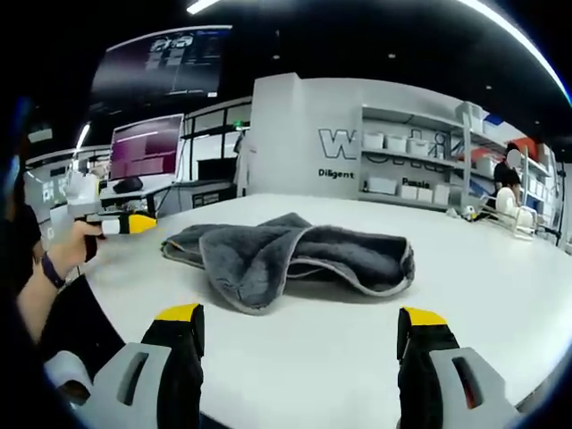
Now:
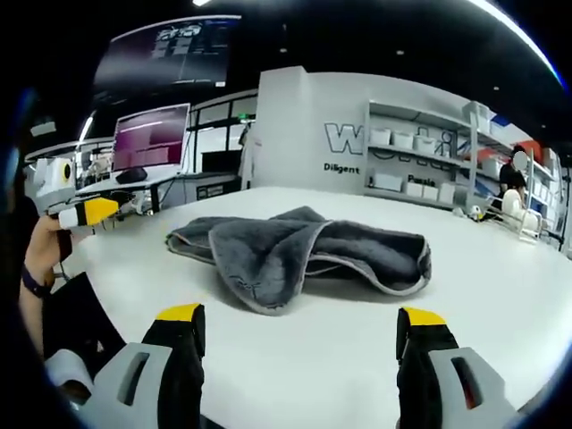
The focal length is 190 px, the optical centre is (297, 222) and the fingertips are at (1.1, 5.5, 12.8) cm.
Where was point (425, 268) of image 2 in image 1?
[408, 269]
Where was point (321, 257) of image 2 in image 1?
[302, 261]
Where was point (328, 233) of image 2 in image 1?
[310, 238]
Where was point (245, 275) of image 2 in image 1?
[231, 278]
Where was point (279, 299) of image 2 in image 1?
[262, 300]
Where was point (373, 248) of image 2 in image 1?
[353, 250]
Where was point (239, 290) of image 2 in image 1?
[225, 292]
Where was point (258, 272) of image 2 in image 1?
[243, 275]
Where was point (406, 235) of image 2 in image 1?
[387, 238]
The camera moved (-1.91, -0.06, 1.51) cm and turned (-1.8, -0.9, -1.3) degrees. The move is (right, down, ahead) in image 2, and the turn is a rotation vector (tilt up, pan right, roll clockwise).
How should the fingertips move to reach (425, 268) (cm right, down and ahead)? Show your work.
In image 1: (408, 269)
Lens distortion: too large to triangulate
Depth ≈ 21.9 cm
Right of the camera ≈ 18.3 cm
Down from the camera ≈ 6.5 cm
From the fingertips = (right, down, depth) - fingertips = (18.3, 6.5, 21.9) - (1.1, 5.5, 12.8) = (17.2, 1.0, 9.1) cm
If I closed now, would that point be between the fingertips? no
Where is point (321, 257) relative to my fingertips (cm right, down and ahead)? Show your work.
In image 1: (302, 261)
Lens distortion: small
With the camera's turn undone = (302, 261) rotated by (1.8, 0.9, 1.3) degrees = (304, 255)
Disparity in x = 304 - 321 = -17 px
Pixels from centre = 304 - 297 = 7 px
Depth = (focal length · move right - pixels from centre · move ahead) / disparity = (190 · (-1.91) - 7 · 1.51) / (-17) = (-362.9 - 10.57) / (-17) = -373.47 / (-17) = 22.0 cm
Right of the camera = (x - centre x) · depth / focal length = (321 - 297) · 22.0 / 190 = 2.8 cm
Down from the camera = (y - centre y) · depth / focal length = (257 - 222) · 22.0 / 190 = 4.1 cm
From the fingertips = (right, down, depth) - fingertips = (2.8, 4.1, 22.0) - (1.1, 5.5, 12.8) = (1.7, -1.4, 9.2) cm
If I closed now, would that point be between the fingertips? no
